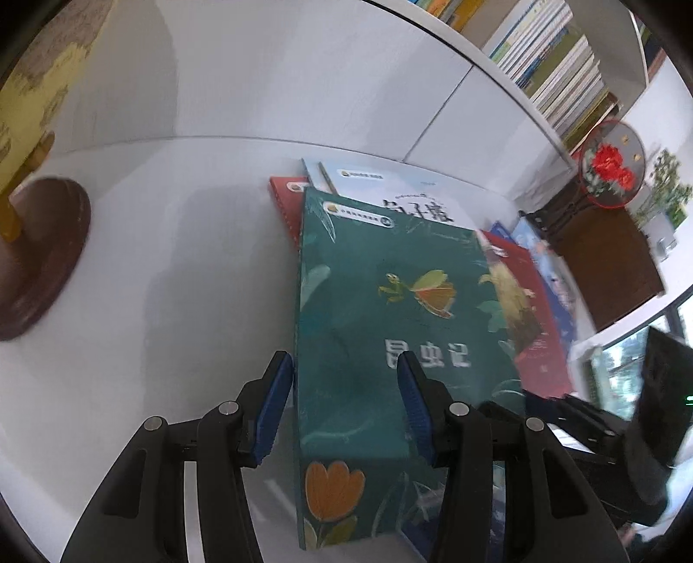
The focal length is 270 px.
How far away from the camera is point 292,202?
0.192 m

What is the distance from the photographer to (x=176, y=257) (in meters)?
0.139

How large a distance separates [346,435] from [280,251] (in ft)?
0.391

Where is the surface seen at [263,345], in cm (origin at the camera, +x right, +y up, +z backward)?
(-4.3, -3.0, -13.7)

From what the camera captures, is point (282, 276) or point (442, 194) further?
point (442, 194)

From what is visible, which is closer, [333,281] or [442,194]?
[333,281]

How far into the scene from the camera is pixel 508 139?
0.319m

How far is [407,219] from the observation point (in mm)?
212

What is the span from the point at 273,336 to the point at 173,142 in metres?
0.205

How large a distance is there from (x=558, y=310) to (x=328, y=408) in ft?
1.270

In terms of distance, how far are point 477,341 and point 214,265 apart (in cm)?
18.1

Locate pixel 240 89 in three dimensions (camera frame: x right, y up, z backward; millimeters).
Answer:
(-93, 181, -178)

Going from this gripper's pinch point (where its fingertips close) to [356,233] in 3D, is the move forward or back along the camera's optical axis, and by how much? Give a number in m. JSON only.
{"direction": "forward", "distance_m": 0.051}

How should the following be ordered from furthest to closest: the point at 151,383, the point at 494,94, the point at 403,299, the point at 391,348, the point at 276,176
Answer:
the point at 494,94 → the point at 276,176 → the point at 403,299 → the point at 391,348 → the point at 151,383

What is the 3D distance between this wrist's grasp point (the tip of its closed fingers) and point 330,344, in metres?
0.010

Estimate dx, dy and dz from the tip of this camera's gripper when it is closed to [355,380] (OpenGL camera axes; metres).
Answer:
(0.006, -0.010, 0.003)

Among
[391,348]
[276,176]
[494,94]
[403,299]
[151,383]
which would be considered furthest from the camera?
[494,94]

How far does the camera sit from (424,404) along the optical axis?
0.265 ft

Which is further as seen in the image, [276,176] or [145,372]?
[276,176]

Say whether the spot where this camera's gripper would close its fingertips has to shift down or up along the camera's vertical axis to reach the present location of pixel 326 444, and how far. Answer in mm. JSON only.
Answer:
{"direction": "down", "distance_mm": 35}

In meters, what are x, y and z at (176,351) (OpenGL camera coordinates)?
(-0.086, -0.031, -0.115)

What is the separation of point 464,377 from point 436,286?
0.221 feet

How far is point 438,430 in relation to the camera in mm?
69

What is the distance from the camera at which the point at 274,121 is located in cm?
22.4

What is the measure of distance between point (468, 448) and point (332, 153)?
11.01 inches

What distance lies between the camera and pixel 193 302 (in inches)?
5.18

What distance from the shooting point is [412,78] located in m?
0.210
